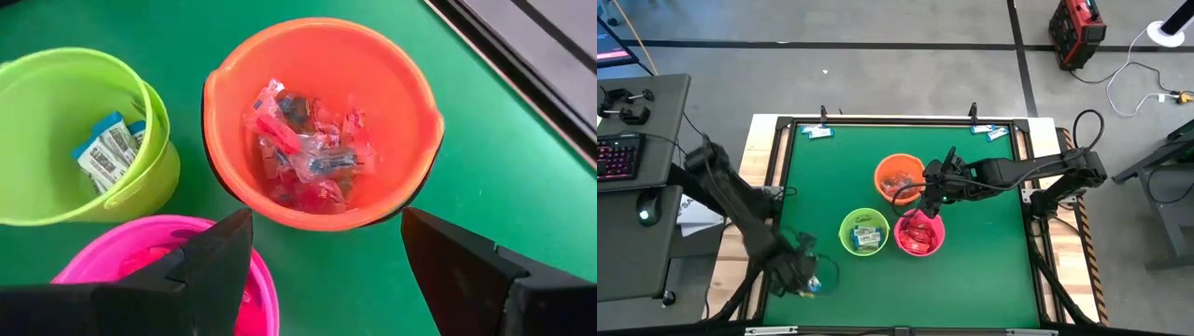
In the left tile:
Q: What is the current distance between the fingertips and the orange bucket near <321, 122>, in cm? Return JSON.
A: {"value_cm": 20}
